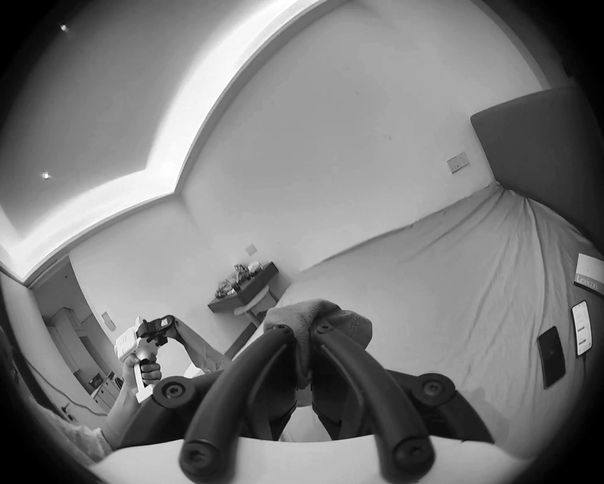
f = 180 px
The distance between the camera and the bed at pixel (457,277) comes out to 1.7 feet.
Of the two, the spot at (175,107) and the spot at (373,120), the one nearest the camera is the spot at (373,120).
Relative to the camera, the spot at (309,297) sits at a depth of 4.1 feet.
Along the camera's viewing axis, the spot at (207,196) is 6.8 feet out.
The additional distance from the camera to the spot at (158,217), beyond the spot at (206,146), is 0.9 feet.
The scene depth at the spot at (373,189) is 4.1 feet.
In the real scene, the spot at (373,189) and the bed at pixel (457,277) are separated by 2.9 feet, point to point.
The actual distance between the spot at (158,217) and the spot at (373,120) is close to 9.2 feet.
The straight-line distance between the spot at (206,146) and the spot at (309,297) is 6.5 feet.
